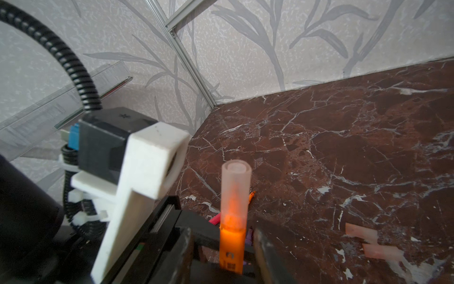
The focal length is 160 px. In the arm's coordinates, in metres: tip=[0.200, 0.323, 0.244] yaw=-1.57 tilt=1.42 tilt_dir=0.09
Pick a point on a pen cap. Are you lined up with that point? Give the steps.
Pen cap: at (235, 220)
Where the gripper would land, going straight down: (219, 234)
Gap right in the image ≈ 0.013 m
Gap up in the image ≈ 0.003 m
Image right, in the arm's axes = (cos(yaw), sin(yaw)) = (cos(-1.57), sin(-1.57)) = (0.001, -1.000)
Image up, in the arm's axes = (-sin(yaw), cos(yaw)) = (1.000, 0.001)
Move = gap right * image right + gap up * image up = 0.013 * (0.001, -1.000) + 0.003 * (1.000, 0.001) = (0.003, -0.013) m
New position = tip + move = (0.200, 0.323) + (0.003, -0.013) = (0.203, 0.310) m
Length of the move = sqrt(0.003^2 + (-0.013)^2) = 0.013 m
Lined up (within 0.02 m)? 0.013 < 0.02, so yes
